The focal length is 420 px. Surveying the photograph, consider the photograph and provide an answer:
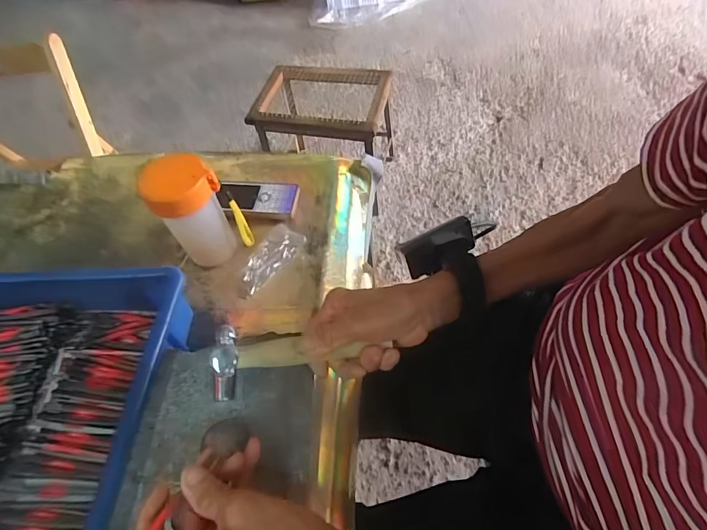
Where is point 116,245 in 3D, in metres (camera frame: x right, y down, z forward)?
(-0.319, -0.027, 0.562)

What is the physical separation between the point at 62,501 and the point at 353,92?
1.50m

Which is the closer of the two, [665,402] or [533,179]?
[665,402]

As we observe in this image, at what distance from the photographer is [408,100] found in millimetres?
1534

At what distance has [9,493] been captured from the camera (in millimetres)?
354

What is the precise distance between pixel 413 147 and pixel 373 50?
0.58 meters

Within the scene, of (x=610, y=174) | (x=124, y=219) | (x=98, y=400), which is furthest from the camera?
(x=610, y=174)

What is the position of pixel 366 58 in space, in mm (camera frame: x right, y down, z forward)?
(53, -839, 1692)

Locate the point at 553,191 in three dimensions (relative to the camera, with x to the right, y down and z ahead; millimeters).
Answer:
(586, -216, 1224)

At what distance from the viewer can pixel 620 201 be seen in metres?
0.34

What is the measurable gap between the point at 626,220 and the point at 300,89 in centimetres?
151.6

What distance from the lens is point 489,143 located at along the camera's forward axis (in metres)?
1.36

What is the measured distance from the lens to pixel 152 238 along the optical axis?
22.00 inches

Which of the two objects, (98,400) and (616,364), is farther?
(98,400)

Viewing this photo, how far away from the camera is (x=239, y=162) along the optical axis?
613 mm

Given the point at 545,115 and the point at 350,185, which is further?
the point at 545,115

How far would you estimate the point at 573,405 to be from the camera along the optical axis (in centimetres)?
31.4

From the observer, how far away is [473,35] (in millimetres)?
1729

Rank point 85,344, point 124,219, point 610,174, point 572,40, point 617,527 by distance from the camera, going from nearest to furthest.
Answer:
point 617,527, point 85,344, point 124,219, point 610,174, point 572,40

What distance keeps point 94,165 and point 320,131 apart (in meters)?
0.56

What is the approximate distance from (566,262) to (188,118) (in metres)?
1.87

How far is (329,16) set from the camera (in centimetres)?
189.8

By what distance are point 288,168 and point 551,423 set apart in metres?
0.45
